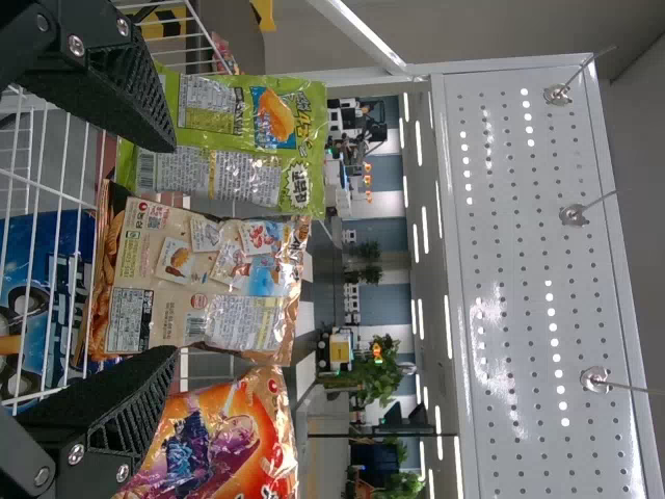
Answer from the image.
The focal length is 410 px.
What's the z-distance of the spot at <607, 310> from the camera? In centimetres, please.
43.4
How far does the camera sit from the spot at <276, 454>? In centimetres, please.
41.9
Find the distance between the spot at <318, 387> and the camera. In centimetres, please.
660.5
How far does the camera sit from the spot at <85, 358>? In centimetres, please.
39.4
